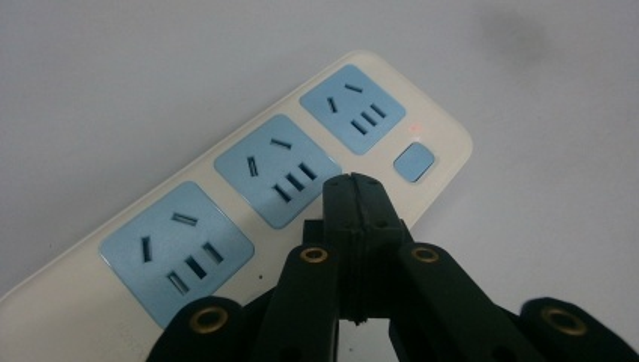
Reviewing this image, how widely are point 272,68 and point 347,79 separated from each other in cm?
5.2

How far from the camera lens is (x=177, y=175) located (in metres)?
0.11

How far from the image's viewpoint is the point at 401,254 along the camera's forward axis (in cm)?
7.2

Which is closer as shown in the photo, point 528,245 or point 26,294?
point 26,294

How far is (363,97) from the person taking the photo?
13.7cm

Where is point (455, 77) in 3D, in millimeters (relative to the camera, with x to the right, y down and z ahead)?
(81, -62, 194)

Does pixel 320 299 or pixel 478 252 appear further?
pixel 478 252

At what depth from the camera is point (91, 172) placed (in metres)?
0.14

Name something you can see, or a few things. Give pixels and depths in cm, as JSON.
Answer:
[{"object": "power strip", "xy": [249, 187], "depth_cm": 11.2}]

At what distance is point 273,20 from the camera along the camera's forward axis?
0.611 ft

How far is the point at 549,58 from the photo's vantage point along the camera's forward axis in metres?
0.22

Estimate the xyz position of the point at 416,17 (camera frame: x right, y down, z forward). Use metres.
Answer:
(0.062, -0.105, 0.209)

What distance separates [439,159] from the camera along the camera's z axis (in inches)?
5.19

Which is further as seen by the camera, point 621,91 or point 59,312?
point 621,91

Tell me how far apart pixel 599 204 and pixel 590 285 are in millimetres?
48

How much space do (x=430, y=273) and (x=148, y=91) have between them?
14.9 centimetres

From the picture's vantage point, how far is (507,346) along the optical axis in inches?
1.90

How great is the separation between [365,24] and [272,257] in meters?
0.16
